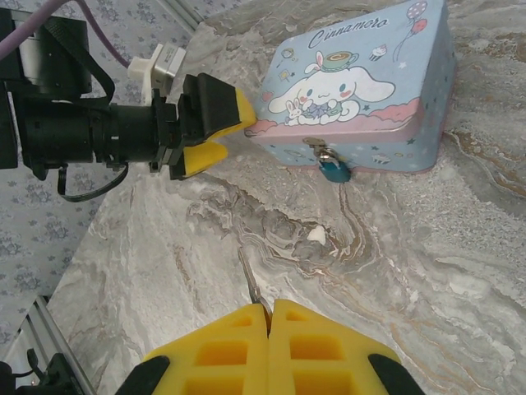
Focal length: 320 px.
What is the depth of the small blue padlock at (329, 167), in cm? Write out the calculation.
Physical size ≈ 2.2 cm
Opposite edges: (322, 173), (339, 159)
Size in pixels = sqrt((339 - 322)^2 + (173 - 159)^2) = 22 px
Depth = focal length * physical size / size in pixels = 320 * 2.2 / 22 = 32.0 cm
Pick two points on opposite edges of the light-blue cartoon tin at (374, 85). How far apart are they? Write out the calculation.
Physical size ≈ 18.3 cm
Opposite edges: (262, 84), (452, 86)
Size in pixels = sqrt((452 - 262)^2 + (86 - 84)^2) = 190 px
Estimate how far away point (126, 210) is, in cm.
58.8
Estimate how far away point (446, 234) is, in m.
0.248
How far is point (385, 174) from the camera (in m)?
0.302
